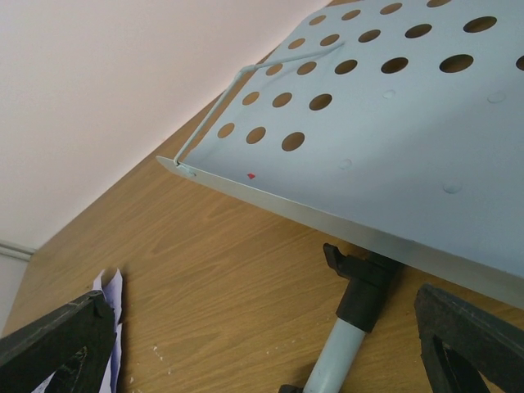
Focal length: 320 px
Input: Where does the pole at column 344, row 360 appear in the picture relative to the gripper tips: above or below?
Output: Below
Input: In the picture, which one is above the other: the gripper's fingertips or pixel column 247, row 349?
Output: The gripper's fingertips
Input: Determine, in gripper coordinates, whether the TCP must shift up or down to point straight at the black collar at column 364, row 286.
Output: Down
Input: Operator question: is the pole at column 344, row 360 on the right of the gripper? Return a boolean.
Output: True
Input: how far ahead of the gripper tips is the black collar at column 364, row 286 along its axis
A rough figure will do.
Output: ~9 centimeters
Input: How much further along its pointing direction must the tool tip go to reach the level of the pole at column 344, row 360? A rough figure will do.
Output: ~6 centimeters
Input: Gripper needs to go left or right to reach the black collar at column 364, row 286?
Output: Right
